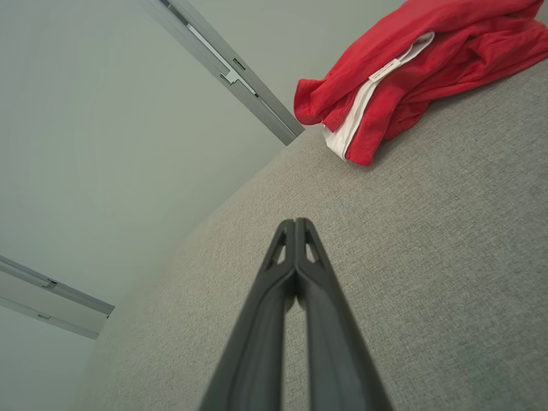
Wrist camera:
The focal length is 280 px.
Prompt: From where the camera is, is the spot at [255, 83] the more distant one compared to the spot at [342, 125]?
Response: yes

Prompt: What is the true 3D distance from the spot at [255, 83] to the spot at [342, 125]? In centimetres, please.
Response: 43.5

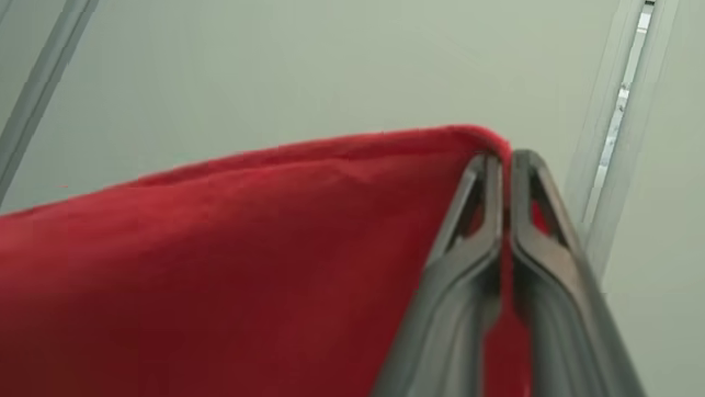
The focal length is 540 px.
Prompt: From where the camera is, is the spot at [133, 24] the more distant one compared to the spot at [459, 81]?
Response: yes

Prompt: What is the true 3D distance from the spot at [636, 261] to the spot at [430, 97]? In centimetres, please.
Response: 30.6

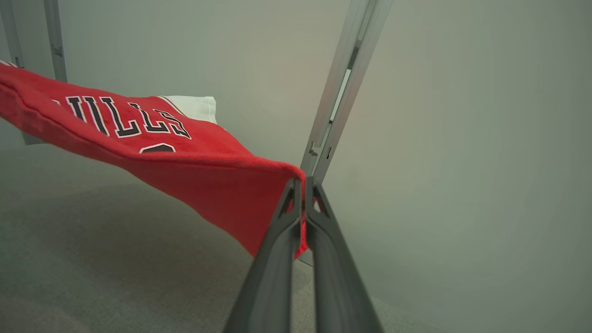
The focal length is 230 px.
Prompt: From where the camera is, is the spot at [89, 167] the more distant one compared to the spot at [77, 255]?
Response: yes

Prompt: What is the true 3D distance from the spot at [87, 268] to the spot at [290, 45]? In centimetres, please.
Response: 43.2

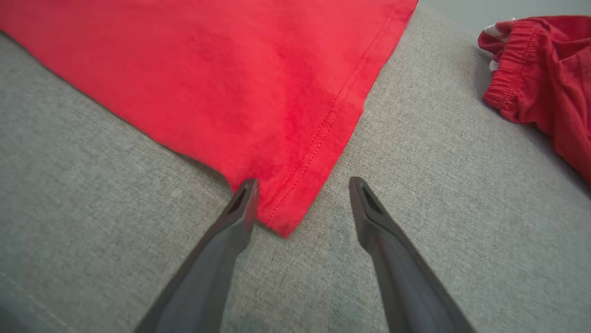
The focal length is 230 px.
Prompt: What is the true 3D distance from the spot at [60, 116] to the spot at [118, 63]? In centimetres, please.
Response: 4.0

